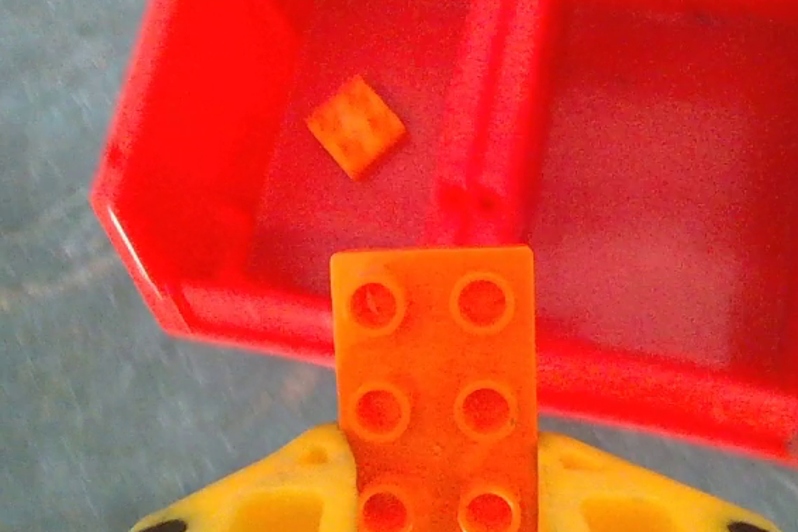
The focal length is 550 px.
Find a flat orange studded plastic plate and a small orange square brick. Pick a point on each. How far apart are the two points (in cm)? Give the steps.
Flat orange studded plastic plate: at (438, 387), depth ≈ 8.3 cm
Small orange square brick: at (356, 124), depth ≈ 23.6 cm
Gap in the image plane ≈ 8.6 cm
Depth gap = 23.6 - 8.3 = 15.3 cm
Distance = √(gap in the image plane² + depth gap²) = √(8.6² + 15.3²) = 17.6 cm
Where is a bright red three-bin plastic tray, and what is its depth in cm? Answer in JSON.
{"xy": [140, 197], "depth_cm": 18.2}
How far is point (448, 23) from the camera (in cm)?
24.7
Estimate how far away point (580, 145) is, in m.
0.227
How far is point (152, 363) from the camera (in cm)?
24.6
